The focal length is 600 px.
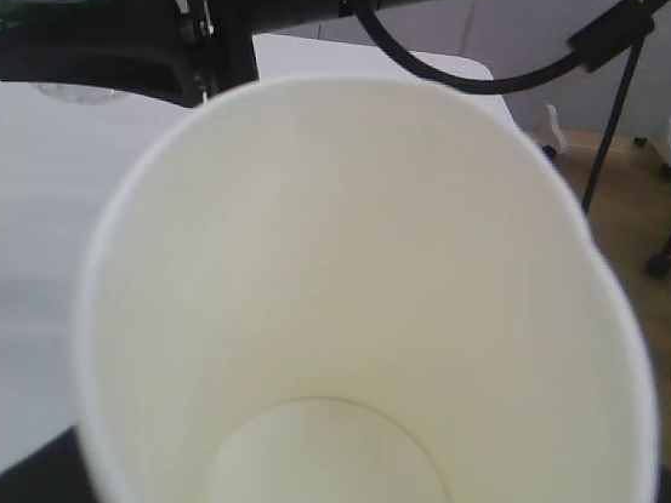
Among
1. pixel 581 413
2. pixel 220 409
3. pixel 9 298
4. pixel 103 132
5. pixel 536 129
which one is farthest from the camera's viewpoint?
pixel 536 129

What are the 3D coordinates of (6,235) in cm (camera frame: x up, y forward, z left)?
(0.8, 28.2, 15.7)

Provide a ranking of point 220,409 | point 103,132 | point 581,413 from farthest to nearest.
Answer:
point 103,132 → point 220,409 → point 581,413

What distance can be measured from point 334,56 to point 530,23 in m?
1.315

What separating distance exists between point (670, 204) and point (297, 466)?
1943 millimetres

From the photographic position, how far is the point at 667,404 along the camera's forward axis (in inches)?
48.18

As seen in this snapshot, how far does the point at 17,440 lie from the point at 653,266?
1.605 metres

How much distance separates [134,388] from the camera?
7.9 centimetres

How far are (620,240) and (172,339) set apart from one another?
1.727 meters

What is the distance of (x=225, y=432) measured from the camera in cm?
12.9

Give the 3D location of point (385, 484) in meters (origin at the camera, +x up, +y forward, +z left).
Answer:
(-0.050, 0.131, -0.011)

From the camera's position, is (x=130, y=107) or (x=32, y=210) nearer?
(x=32, y=210)

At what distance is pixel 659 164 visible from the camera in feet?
6.495

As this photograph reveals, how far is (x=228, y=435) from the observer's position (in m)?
0.132

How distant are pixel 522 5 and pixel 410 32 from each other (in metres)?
0.316

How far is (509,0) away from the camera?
62.04 inches

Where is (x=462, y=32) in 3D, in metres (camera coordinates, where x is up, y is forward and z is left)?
(0.588, 1.588, -0.341)

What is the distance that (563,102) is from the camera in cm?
182.7

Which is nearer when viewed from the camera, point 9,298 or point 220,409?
point 220,409

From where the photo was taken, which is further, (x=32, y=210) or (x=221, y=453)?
(x=32, y=210)

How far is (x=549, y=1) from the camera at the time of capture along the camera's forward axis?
1596 millimetres

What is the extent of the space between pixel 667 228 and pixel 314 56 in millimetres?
1510

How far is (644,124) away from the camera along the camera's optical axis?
1.902 metres
